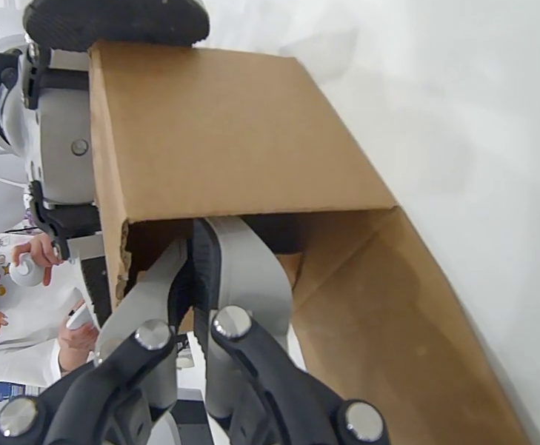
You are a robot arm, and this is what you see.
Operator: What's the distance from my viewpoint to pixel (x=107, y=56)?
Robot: 10.8 centimetres
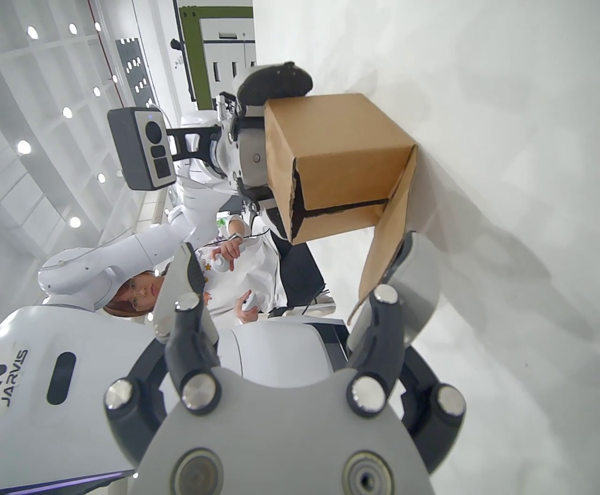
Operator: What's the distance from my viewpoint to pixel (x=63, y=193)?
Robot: 394.2 centimetres
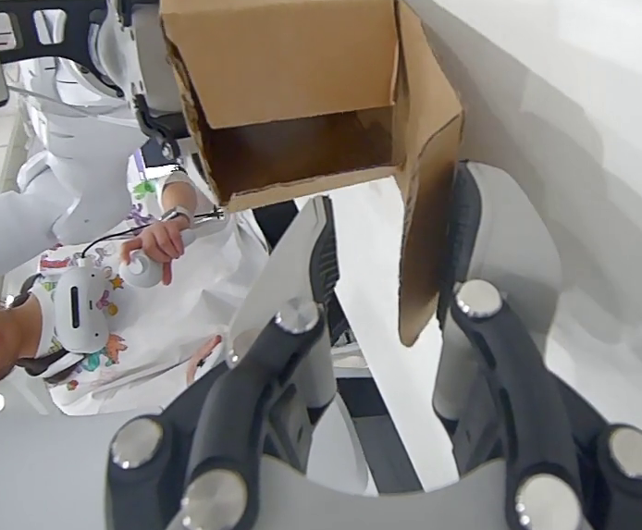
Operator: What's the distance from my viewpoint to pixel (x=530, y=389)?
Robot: 6.8 centimetres
